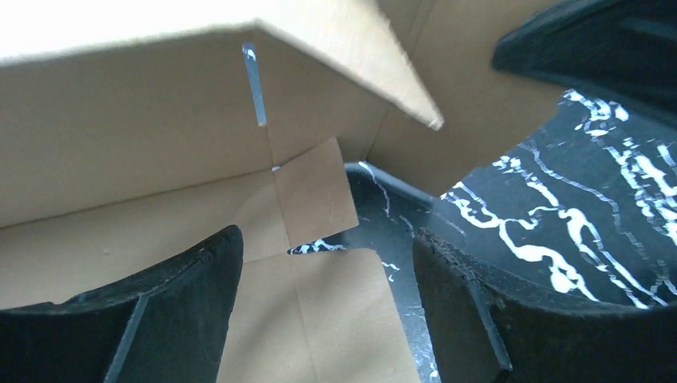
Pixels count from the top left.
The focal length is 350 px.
[request] The cardboard seen at <316, 333> within 7.6 inches of the fingers' ends?
a. No b. Yes
[reply] b. Yes
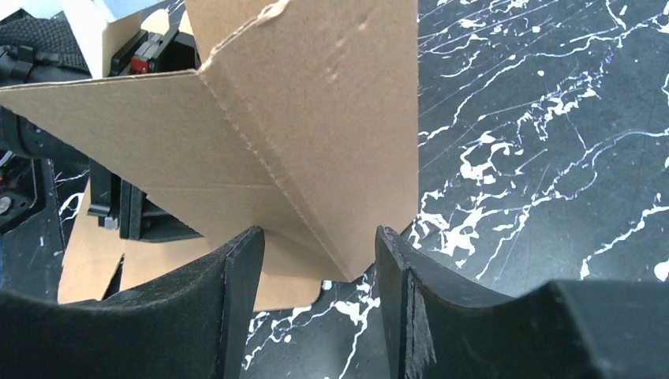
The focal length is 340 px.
[request] The cardboard seen at <263, 140> within 4 inches of the fingers' ends?
a. Yes b. No
[reply] a. Yes
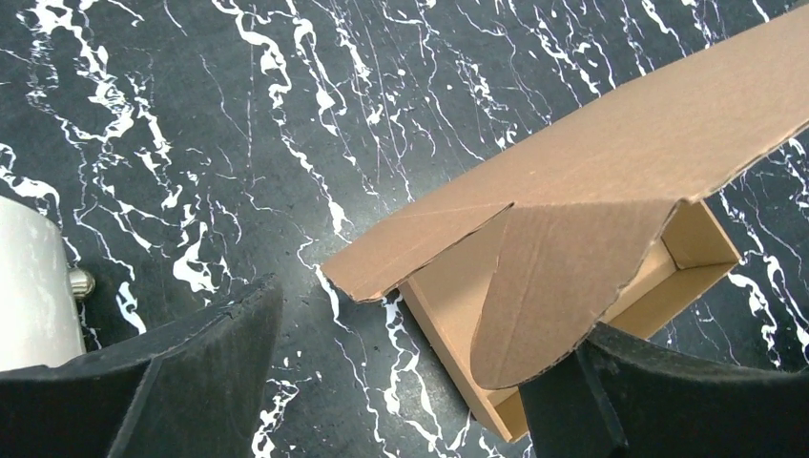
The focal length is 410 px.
[request] The paper box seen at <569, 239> within 2 inches of the fingers' ends?
a. Yes b. No
[reply] b. No
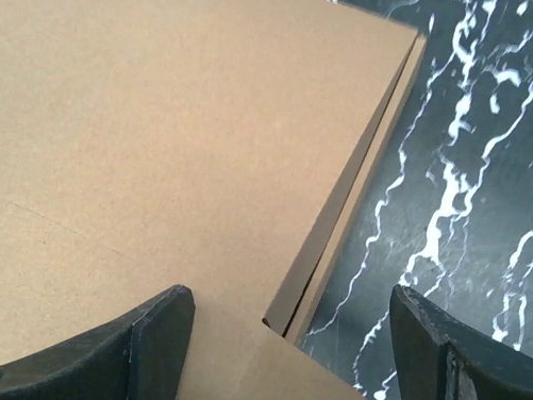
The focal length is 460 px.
[request] The cardboard seen at <118, 129> within 2 inches of the fingers' ends?
a. No b. Yes
[reply] a. No
